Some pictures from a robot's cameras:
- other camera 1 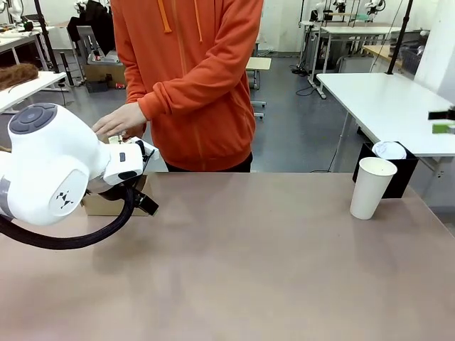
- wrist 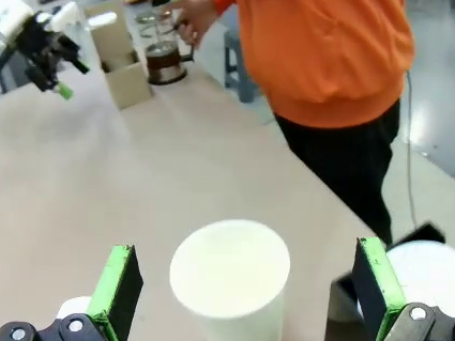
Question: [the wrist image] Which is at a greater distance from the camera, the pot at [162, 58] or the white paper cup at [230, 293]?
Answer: That would be the pot.

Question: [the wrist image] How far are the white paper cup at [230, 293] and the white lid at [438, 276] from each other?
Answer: Around 6.0 inches.

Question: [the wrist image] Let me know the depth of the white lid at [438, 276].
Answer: Somewhere near 9.8 inches.

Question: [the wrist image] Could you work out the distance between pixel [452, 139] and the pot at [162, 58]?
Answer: Estimated: 71.9 inches.

